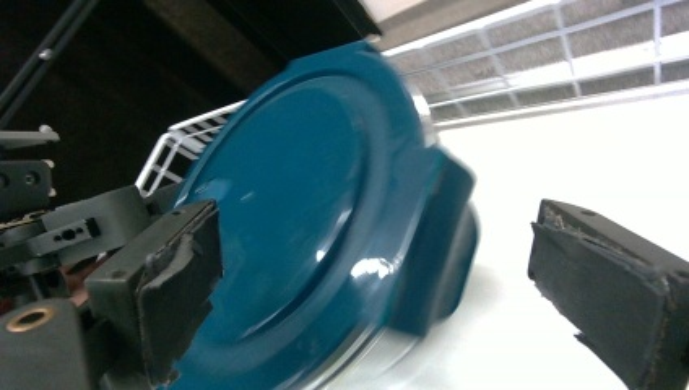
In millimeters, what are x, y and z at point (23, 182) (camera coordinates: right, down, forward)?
(-179, -7, 196)

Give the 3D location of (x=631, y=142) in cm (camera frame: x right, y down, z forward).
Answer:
(24.4, -4.6, 29.6)

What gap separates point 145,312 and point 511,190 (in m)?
0.35

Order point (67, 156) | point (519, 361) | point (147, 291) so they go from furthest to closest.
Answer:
point (67, 156) → point (519, 361) → point (147, 291)

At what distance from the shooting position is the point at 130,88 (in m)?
1.08

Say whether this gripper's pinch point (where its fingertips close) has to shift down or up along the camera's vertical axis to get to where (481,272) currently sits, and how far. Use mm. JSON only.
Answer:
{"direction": "down", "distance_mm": 63}

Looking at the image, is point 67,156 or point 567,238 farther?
point 67,156

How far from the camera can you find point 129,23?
106.9 cm

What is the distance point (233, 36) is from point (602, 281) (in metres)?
1.42

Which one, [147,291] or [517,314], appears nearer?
[147,291]

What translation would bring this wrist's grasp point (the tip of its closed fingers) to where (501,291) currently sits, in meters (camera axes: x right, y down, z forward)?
(0.130, 0.076, 0.197)

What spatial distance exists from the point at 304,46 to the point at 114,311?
1316mm

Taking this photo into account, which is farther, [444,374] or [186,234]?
[444,374]

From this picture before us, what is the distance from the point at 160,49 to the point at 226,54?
22.5 centimetres

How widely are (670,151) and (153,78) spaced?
126.3 cm

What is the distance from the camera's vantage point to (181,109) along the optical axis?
1193 millimetres

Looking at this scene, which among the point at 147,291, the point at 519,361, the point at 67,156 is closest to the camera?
the point at 147,291

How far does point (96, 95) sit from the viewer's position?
1008 millimetres

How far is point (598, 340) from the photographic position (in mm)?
74

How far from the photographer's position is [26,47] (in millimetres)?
891

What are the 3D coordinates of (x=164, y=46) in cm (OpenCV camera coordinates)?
(-58.2, -49.0, 114.5)

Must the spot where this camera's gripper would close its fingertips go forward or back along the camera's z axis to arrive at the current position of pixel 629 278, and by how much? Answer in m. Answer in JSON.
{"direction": "back", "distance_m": 0.048}

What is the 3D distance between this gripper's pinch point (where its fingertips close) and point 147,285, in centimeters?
6.6

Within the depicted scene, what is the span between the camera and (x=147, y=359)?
0.214 feet

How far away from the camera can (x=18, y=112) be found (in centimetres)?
86.6

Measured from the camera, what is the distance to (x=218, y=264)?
95 mm

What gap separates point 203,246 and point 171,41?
1.30m
